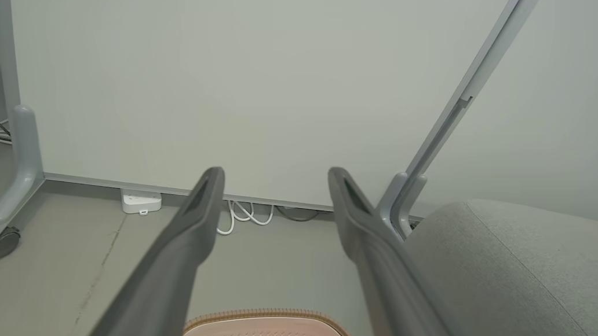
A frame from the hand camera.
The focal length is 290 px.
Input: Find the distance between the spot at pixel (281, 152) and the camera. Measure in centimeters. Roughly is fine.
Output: 72 cm
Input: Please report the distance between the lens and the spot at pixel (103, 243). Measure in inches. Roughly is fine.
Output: 24 in
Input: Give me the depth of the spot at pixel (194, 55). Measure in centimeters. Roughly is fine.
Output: 55 cm
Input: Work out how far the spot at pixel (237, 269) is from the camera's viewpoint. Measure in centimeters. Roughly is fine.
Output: 68 cm
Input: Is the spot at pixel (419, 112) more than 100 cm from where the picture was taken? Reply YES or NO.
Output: NO
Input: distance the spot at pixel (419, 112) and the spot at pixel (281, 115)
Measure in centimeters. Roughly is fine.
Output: 36 cm
